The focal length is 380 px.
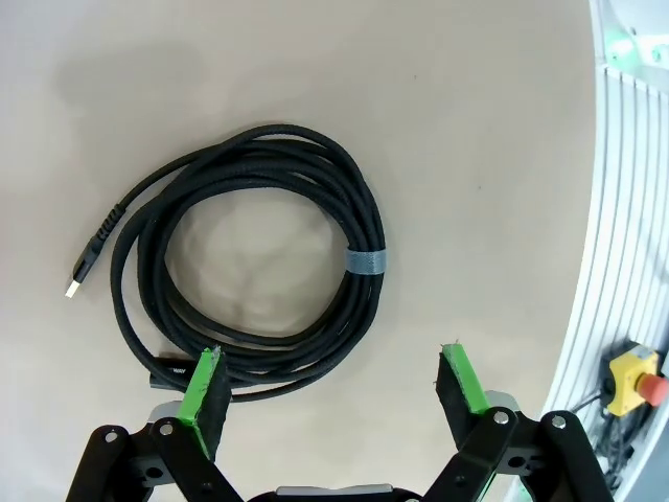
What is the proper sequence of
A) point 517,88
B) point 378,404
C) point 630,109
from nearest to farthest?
point 517,88, point 378,404, point 630,109

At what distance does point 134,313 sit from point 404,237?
148 millimetres

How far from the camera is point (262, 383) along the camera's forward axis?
7.34 inches

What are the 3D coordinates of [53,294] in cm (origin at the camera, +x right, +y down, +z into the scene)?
(-15.9, 2.1, 17.3)

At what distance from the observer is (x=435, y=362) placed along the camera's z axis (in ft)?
0.695

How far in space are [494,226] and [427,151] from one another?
5.7 centimetres

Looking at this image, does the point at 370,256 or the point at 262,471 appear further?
the point at 262,471

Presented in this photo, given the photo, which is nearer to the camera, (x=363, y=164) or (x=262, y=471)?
(x=363, y=164)

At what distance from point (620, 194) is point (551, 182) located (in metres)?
0.284

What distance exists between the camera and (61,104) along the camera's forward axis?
0.148 metres

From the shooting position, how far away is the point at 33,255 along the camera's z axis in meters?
0.166

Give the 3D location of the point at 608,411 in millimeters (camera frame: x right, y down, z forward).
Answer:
(434, 242, 448)

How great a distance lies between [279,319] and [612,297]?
1.463 feet

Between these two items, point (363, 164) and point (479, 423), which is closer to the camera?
point (479, 423)

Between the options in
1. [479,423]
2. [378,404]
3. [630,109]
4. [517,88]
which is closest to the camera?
[479,423]

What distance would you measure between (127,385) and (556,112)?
298 millimetres

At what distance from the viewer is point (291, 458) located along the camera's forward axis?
22.0 cm

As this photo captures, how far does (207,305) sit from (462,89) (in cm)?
17.1

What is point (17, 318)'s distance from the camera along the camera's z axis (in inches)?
6.84

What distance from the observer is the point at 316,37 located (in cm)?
15.8

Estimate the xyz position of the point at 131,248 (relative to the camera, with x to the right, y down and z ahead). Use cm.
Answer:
(-10.2, -0.5, 17.2)

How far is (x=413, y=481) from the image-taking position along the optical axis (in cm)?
24.0

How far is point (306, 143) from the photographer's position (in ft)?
0.550
